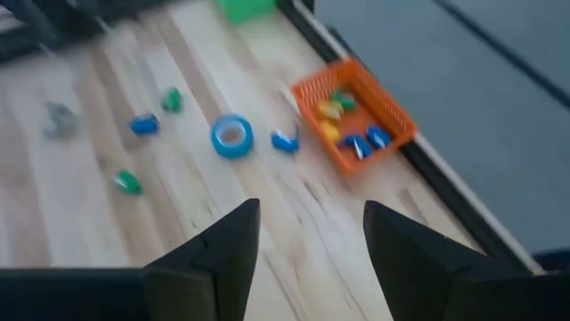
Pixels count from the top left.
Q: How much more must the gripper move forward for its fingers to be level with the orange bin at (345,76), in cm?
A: 37.0 centimetres.
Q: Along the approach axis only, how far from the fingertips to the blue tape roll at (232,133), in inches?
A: 13.2 inches.
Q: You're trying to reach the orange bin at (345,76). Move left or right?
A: Right.
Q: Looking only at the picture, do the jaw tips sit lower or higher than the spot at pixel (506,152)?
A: Lower.
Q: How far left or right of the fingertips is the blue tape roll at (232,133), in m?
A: Left 0.092 metres.
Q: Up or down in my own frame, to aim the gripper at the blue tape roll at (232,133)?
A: Down.
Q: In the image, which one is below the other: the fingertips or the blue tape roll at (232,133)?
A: The fingertips.
